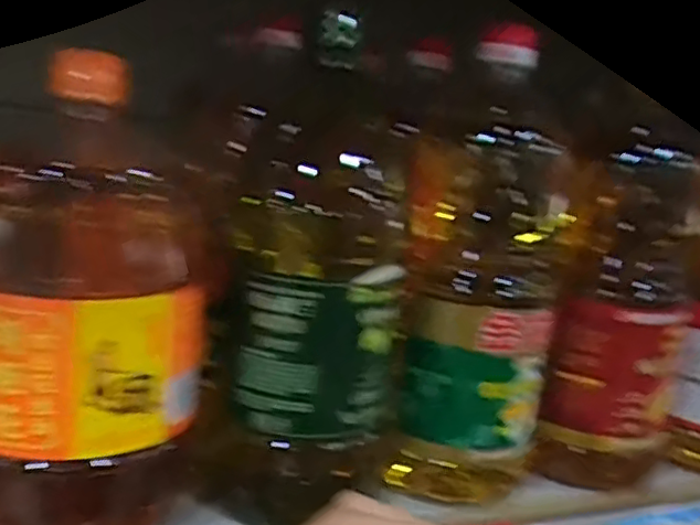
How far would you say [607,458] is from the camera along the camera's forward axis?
1.571ft

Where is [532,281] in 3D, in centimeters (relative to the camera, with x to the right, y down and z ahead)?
(11.2, 1.2, 43.8)

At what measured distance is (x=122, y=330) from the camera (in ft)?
1.04

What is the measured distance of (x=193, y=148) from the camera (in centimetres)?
49.1

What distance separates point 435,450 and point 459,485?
33 millimetres

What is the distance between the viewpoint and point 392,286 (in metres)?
0.39

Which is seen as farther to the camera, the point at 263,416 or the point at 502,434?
the point at 502,434

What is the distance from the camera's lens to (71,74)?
0.33 meters

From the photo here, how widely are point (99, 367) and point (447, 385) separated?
201mm

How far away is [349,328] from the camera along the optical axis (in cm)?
37.5

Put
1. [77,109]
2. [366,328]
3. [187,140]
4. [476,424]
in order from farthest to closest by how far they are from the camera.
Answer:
[187,140], [476,424], [366,328], [77,109]

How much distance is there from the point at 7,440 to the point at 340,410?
6.34 inches

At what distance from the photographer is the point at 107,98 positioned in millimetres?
341

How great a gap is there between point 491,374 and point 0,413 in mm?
258

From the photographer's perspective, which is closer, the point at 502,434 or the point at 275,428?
the point at 275,428

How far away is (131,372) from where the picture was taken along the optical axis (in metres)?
0.33

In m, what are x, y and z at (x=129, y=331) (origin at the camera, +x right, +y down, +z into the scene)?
(-0.099, 0.031, 0.322)

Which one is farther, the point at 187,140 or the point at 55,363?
the point at 187,140

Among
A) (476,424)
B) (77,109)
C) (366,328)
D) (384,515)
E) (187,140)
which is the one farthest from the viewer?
(187,140)

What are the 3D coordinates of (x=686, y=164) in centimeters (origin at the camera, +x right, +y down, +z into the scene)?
(21.9, -6.4, 46.6)

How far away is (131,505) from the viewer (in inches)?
14.62

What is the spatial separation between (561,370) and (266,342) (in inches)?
8.05

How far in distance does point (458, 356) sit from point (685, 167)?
205mm
